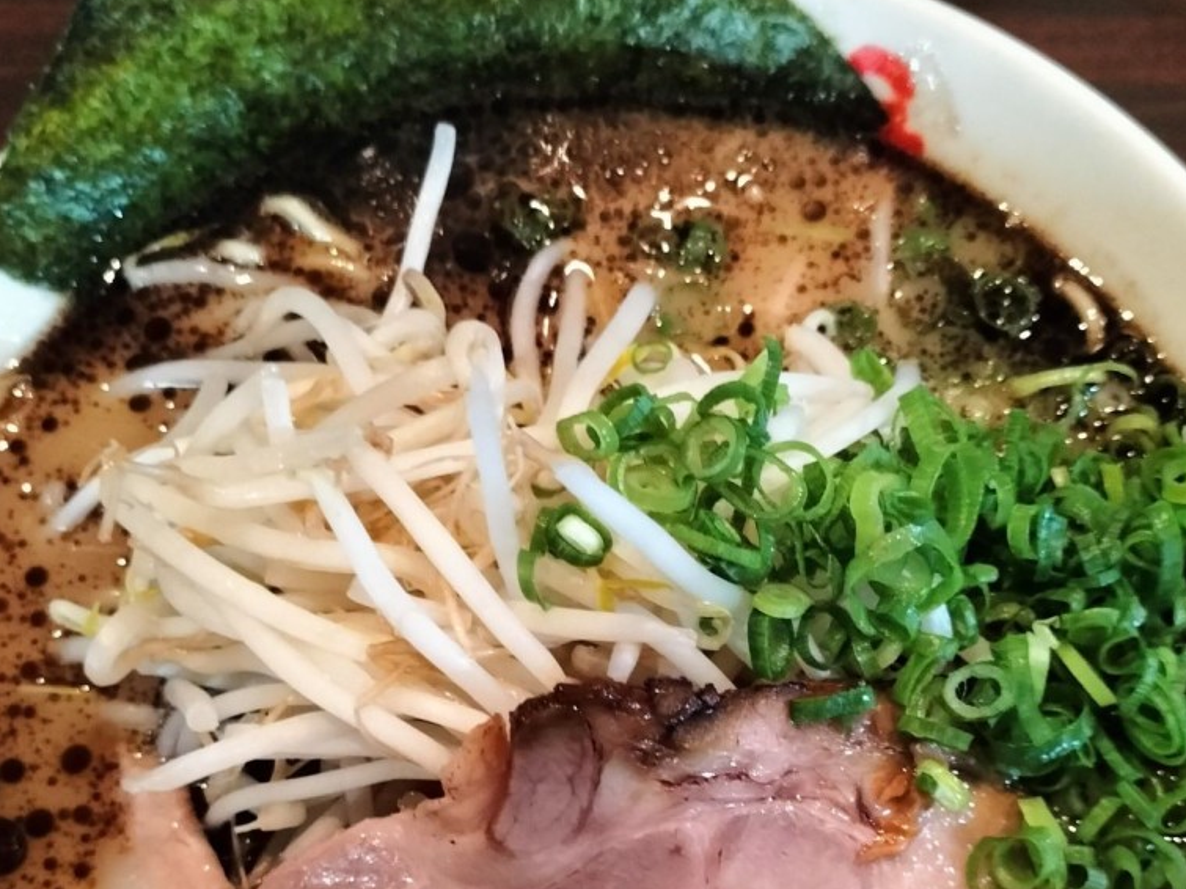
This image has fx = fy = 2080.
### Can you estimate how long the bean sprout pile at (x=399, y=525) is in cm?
10.8 cm

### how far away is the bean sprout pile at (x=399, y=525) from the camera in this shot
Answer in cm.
25.5 cm

